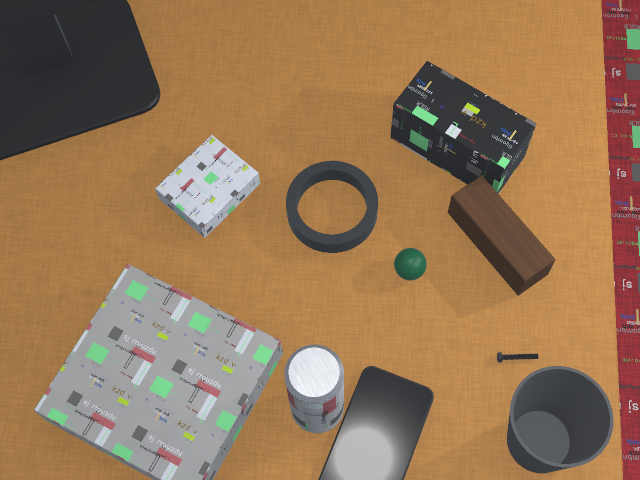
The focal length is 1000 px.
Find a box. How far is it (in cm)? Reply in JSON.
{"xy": [161, 380], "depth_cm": 96.7}
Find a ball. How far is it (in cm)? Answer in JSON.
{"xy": [410, 264], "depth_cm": 102.4}
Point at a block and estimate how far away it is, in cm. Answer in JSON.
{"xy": [500, 235], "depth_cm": 102.1}
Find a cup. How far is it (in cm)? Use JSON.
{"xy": [558, 420], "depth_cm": 98.7}
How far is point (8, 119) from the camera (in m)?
1.13
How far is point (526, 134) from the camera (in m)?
1.03
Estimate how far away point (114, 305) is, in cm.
99.8
